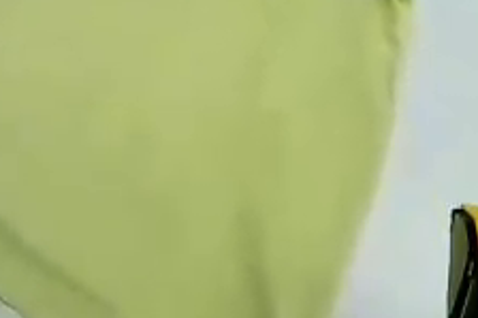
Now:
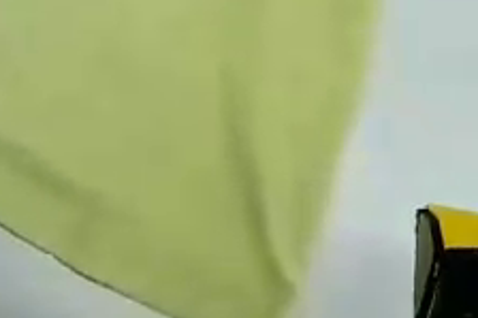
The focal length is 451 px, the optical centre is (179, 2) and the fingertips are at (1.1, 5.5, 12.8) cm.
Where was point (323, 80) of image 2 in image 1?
[335, 198]
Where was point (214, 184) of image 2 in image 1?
[224, 289]
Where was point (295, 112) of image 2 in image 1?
[306, 226]
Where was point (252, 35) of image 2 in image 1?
[269, 153]
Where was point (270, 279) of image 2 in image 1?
out of view
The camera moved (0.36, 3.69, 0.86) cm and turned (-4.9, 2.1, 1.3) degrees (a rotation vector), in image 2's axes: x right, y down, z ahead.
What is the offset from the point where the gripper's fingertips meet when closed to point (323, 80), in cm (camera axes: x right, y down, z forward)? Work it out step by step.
In image 1: (335, 198)
Lens distortion: too large to triangulate
Estimated depth ≈ 17.0 cm
Right of the camera ≈ 5.7 cm
Down from the camera ≈ 3.1 cm
Offset = (right, down, depth) - fingertips = (5.7, 3.1, 17.0) - (1.1, 5.5, 12.8) = (4.6, -2.4, 4.2) cm
Between the fingers? no
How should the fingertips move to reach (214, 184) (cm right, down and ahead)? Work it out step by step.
In image 1: (224, 289)
Lens distortion: too large to triangulate
Estimated depth ≈ 15.1 cm
Right of the camera ≈ 1.2 cm
Down from the camera ≈ 6.5 cm
Offset = (right, down, depth) - fingertips = (1.2, 6.5, 15.1) - (1.1, 5.5, 12.8) = (0.1, 1.0, 2.3) cm
Between the fingers? no
